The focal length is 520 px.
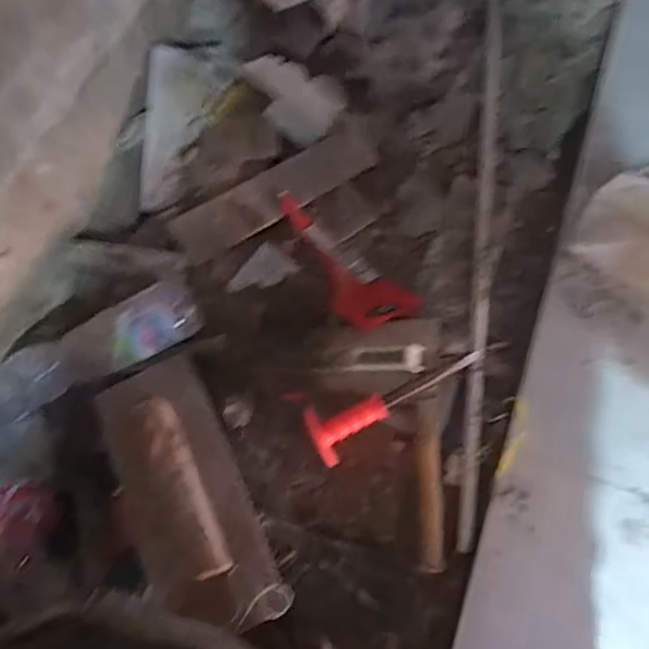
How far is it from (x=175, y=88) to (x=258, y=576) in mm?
740

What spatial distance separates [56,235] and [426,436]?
625mm

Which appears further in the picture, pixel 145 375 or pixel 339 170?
pixel 339 170

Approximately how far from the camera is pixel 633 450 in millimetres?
642

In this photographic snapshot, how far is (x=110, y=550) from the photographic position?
64.8cm

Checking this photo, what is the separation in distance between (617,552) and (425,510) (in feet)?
0.75

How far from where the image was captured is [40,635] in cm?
32.1

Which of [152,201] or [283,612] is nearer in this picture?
[283,612]

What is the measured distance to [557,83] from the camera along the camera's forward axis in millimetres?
841

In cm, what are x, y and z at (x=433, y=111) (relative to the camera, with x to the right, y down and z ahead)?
(18.5, -36.1, 87.2)

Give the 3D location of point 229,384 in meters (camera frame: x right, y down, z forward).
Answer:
(-0.135, 0.086, 0.734)

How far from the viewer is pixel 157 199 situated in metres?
0.85

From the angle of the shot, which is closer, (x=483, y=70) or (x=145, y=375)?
(x=145, y=375)

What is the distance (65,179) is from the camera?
30.43 inches

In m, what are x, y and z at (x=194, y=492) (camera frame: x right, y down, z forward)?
(-0.158, 0.205, 0.631)

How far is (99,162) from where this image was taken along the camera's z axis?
82.8 cm

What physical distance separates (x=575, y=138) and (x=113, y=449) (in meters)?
0.85

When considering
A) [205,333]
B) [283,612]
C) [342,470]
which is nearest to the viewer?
[283,612]

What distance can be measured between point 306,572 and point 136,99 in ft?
2.49

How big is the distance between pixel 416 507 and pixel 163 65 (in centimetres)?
78.1

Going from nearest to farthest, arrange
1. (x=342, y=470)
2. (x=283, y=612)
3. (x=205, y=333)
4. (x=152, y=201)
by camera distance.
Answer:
(x=283, y=612) < (x=342, y=470) < (x=205, y=333) < (x=152, y=201)

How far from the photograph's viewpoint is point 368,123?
873mm

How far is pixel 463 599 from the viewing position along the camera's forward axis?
1.986ft
